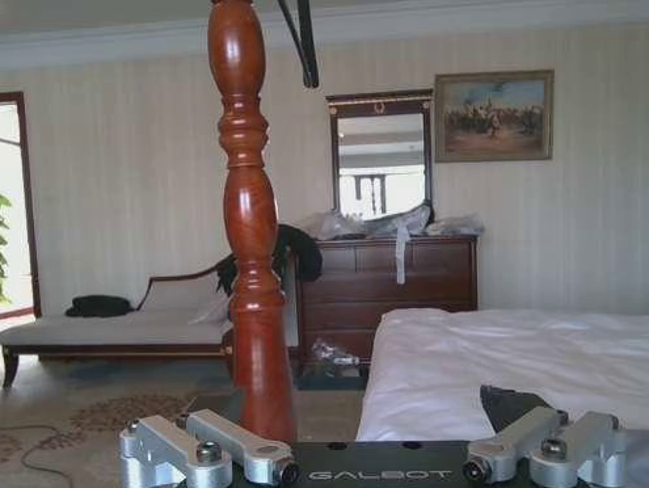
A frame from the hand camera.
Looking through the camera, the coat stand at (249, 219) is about 0.75 metres away.
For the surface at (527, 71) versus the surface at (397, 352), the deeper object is the surface at (527, 71).
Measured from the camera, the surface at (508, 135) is 3.67 metres away.
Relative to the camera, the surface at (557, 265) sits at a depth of 3.66 metres.
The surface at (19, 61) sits 4.13 metres from the camera.
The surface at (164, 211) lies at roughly 4.01 metres from the camera.
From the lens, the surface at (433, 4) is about 3.71 metres away.
